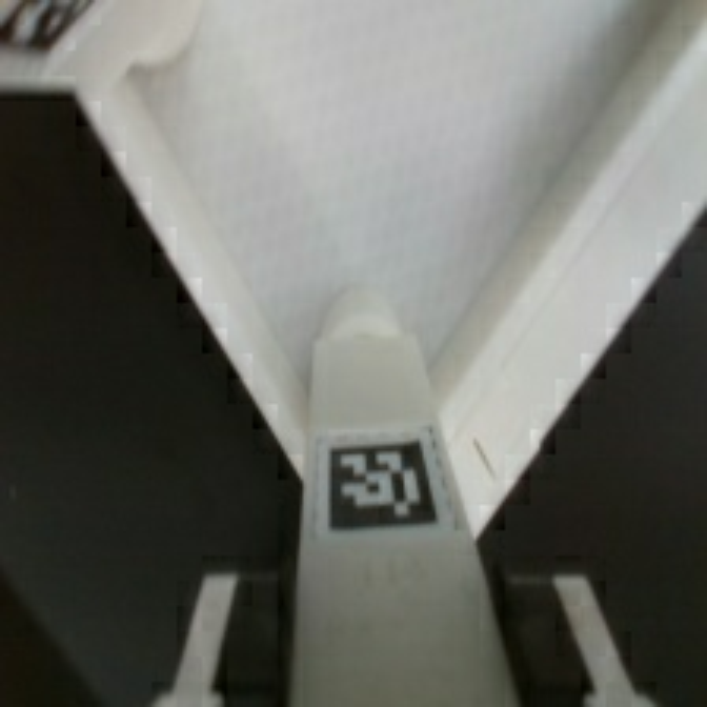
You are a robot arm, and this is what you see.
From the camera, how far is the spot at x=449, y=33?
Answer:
About 0.171 m
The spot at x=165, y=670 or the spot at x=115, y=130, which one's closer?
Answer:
The spot at x=115, y=130
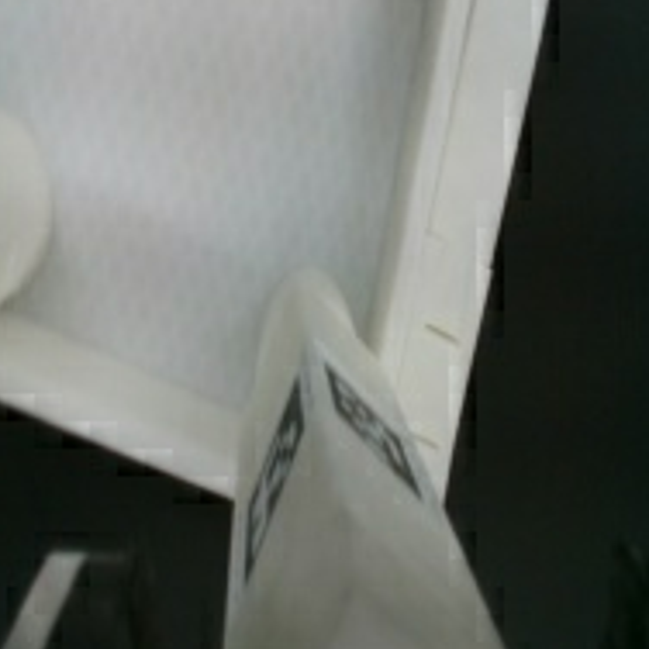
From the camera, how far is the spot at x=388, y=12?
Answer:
About 0.178 m
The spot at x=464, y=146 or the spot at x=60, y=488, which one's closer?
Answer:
The spot at x=464, y=146
